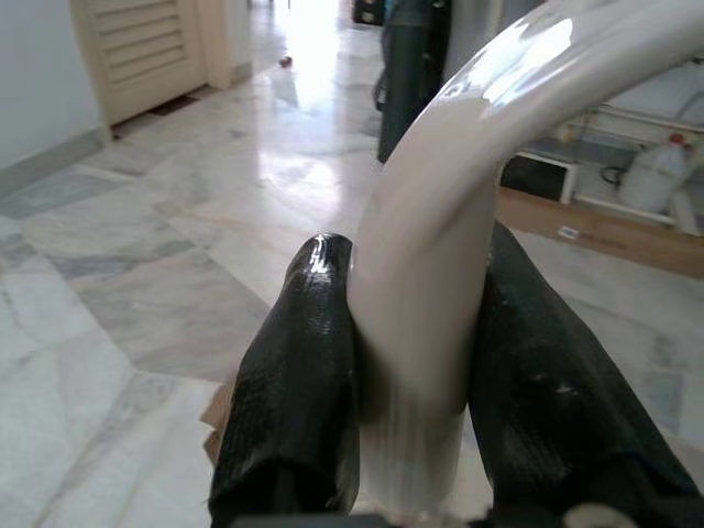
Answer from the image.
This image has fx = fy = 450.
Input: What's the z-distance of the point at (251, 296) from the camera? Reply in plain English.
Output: The range from the camera to the point at (251, 296) is 102.8 cm.
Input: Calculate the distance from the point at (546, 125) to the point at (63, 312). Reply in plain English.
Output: The distance from the point at (546, 125) to the point at (63, 312) is 111.3 cm.
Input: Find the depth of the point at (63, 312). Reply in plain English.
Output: In this image, the depth of the point at (63, 312) is roughly 95.2 cm.
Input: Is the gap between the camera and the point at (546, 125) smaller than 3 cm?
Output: No.
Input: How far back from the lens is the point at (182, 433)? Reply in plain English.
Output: The camera is separated from the point at (182, 433) by 78.3 cm.
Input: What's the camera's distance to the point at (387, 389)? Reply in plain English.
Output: Measured from the camera, the point at (387, 389) is 6.8 cm away.
